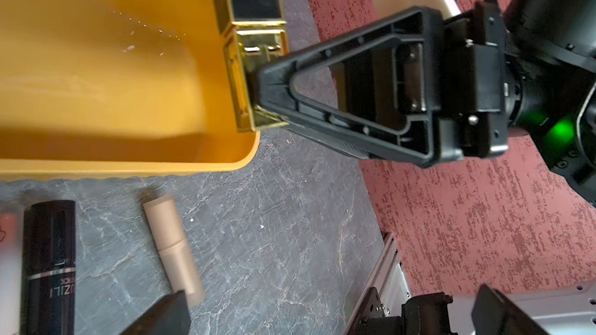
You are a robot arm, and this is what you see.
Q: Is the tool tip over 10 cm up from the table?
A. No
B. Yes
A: B
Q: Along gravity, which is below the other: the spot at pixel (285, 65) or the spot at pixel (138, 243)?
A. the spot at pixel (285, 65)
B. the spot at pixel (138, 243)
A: B
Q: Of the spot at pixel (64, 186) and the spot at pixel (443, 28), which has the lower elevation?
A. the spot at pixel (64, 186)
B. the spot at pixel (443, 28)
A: A
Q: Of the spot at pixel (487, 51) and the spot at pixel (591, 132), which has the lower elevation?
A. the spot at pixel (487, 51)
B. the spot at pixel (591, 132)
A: A
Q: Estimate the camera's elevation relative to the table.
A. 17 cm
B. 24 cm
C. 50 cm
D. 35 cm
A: B
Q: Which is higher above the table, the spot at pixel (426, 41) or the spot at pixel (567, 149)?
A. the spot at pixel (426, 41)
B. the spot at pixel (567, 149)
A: B
